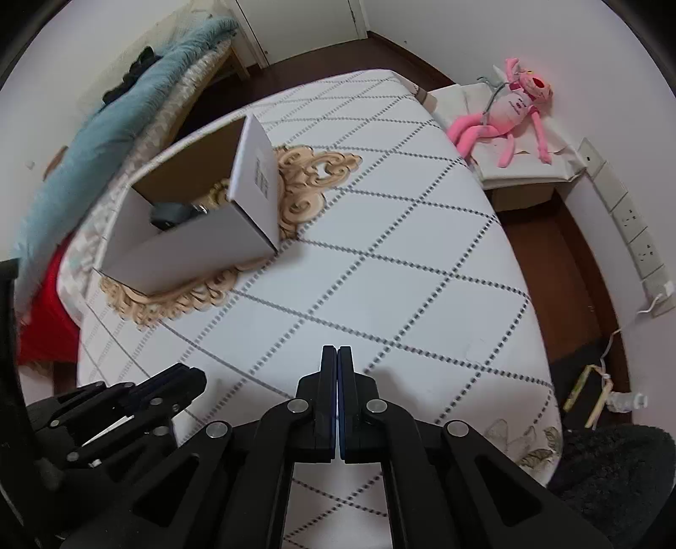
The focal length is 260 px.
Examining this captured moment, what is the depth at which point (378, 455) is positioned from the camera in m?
0.064

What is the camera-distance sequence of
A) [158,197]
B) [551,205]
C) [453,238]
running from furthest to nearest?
[551,205] > [158,197] > [453,238]

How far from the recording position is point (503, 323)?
0.473ft

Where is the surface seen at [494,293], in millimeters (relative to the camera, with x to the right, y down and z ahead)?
(107, 4, 153)

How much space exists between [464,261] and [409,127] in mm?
161

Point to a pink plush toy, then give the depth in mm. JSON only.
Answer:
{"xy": [507, 114], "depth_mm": 444}

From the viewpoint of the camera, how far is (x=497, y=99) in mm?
452

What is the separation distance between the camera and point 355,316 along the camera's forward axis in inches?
6.79

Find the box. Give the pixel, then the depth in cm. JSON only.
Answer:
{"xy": [199, 249], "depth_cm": 18.2}

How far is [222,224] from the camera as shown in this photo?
16.2 cm

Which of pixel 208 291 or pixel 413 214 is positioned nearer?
pixel 413 214

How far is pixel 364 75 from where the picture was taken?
0.975ft

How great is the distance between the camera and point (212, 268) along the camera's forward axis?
0.210 m

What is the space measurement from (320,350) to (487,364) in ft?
0.361

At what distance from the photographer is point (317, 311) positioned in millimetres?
181

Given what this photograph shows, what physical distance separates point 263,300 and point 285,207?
87 millimetres

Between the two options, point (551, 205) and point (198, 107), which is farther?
point (198, 107)

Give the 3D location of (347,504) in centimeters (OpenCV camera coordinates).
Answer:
(0.7, 14.2, 12.6)

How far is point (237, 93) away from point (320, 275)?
1951 millimetres
